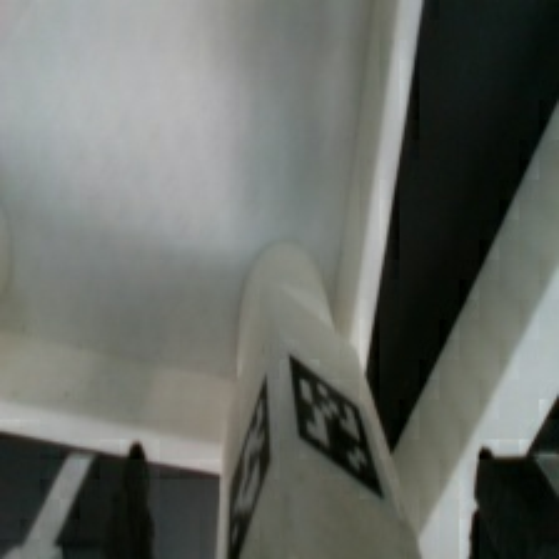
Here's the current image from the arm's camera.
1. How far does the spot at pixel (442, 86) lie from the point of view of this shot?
0.144 m
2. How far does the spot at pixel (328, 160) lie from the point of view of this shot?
0.145 m
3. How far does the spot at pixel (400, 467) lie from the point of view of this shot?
0.170 m
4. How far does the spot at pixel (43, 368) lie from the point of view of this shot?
0.144 m
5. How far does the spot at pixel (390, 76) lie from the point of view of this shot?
0.114 m
